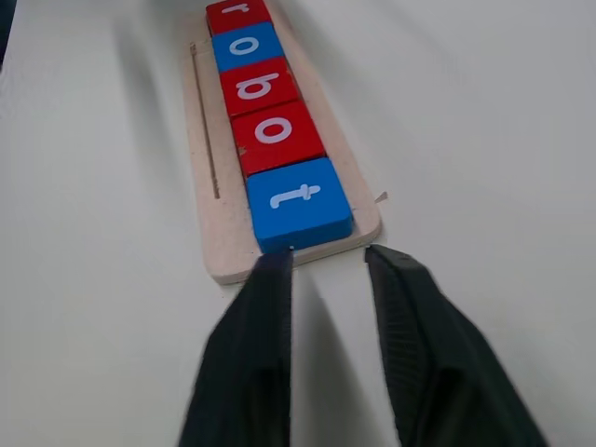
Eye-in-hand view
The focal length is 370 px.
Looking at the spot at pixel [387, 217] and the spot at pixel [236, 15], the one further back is the spot at pixel [236, 15].
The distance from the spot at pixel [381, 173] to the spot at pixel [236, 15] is 4.3 inches.
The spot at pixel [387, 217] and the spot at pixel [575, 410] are 2.9 inches apart.
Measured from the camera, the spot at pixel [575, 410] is 3.8 inches away.
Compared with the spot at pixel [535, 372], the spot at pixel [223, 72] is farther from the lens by 2.2 inches.
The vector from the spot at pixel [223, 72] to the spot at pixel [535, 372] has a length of 6.1 inches.
